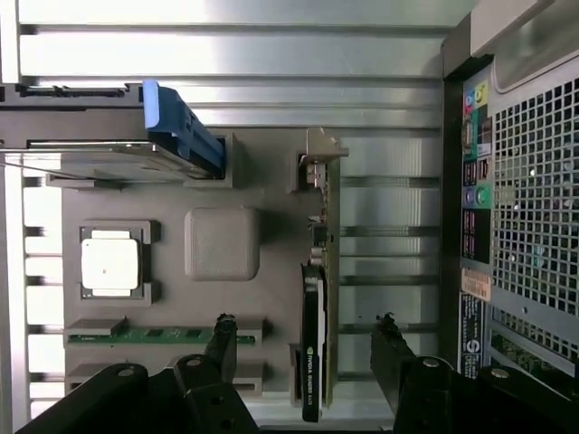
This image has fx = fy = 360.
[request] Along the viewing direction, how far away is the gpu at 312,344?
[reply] approx. 208 millimetres
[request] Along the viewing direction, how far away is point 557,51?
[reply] approx. 178 millimetres
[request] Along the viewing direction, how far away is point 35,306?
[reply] approx. 288 millimetres
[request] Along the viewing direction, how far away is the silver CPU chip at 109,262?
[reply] approx. 264 millimetres
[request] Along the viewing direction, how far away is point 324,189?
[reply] approx. 203 millimetres
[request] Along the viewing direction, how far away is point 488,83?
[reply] approx. 235 millimetres
